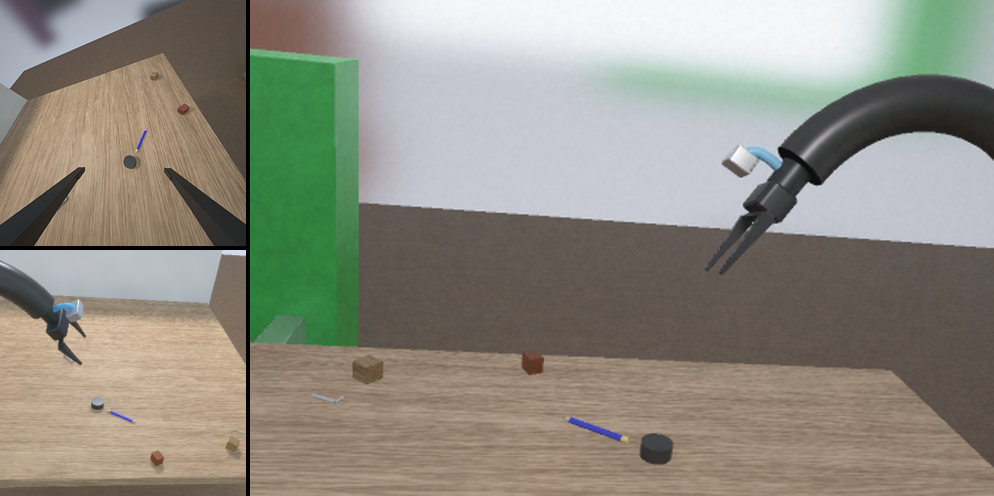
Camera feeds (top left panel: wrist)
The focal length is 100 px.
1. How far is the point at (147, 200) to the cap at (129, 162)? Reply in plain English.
My estimate is 4.4 inches.
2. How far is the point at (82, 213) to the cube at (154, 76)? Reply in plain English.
My estimate is 24.1 inches.
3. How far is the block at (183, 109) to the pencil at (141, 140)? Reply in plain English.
My estimate is 7.5 inches.
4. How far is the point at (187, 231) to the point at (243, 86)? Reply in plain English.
My estimate is 71.3 inches.
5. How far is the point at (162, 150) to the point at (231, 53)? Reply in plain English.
My estimate is 89.7 inches.
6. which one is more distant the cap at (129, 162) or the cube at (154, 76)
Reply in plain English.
The cube, it's more distant.
